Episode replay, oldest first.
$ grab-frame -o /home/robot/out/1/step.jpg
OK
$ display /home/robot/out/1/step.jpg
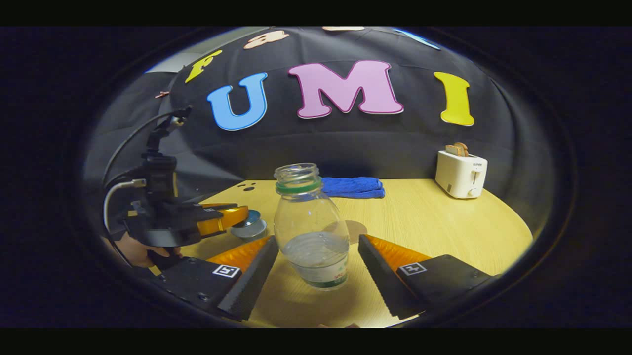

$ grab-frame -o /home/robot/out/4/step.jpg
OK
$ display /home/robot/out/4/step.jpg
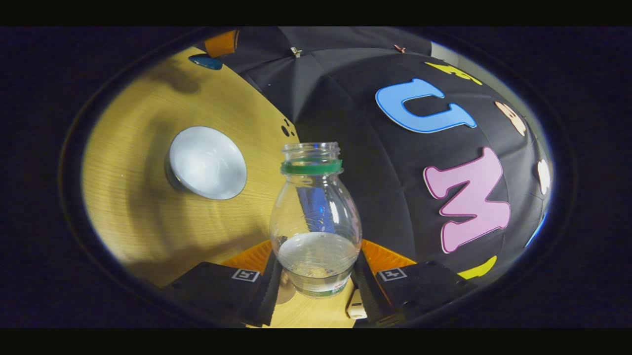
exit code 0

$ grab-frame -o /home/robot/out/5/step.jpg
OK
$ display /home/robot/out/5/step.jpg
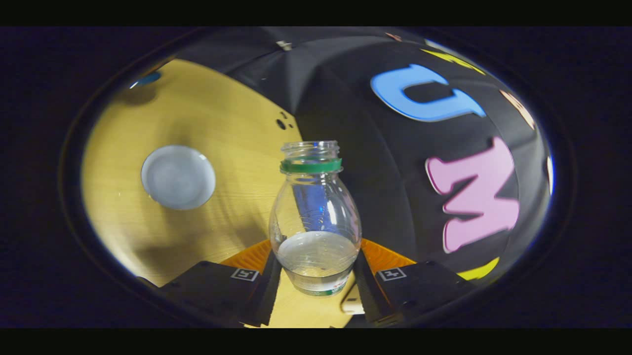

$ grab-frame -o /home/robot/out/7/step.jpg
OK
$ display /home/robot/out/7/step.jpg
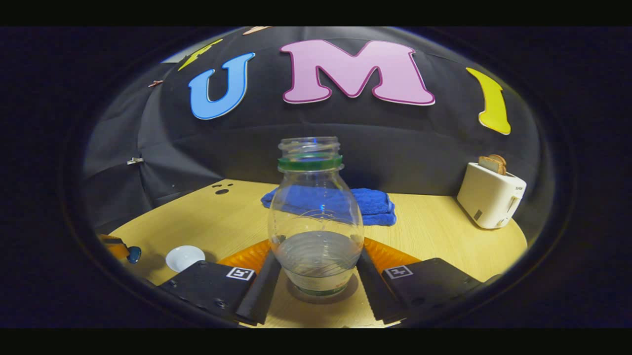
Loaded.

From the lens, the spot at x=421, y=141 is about 28.1 centimetres away.
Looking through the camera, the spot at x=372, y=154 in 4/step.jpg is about 39.2 centimetres away.
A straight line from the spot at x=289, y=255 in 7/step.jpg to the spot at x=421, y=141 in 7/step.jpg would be 39.0 centimetres long.
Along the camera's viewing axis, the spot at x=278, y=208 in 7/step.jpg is 9.2 centimetres out.
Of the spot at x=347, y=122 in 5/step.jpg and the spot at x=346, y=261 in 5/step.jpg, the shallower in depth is the spot at x=346, y=261 in 5/step.jpg.
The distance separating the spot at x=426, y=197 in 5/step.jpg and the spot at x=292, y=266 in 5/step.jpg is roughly 34.7 centimetres.
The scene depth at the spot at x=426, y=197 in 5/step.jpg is 28.6 centimetres.
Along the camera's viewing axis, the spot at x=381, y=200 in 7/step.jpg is 33.0 centimetres out.
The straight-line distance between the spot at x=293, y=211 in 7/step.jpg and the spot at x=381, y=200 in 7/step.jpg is 29.6 centimetres.
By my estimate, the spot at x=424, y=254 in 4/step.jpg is 30.0 centimetres from the camera.
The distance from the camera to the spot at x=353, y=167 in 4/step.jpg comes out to 42.6 centimetres.
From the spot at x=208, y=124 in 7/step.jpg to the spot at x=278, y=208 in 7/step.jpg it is 52.6 centimetres.
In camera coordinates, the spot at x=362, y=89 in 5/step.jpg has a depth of 34.3 centimetres.
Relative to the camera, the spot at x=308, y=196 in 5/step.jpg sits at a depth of 8.7 centimetres.
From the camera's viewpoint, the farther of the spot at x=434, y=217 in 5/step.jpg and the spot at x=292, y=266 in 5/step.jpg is the spot at x=434, y=217 in 5/step.jpg.
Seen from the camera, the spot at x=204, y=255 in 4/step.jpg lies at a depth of 9.3 centimetres.
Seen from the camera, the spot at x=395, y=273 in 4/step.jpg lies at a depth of 6.6 centimetres.
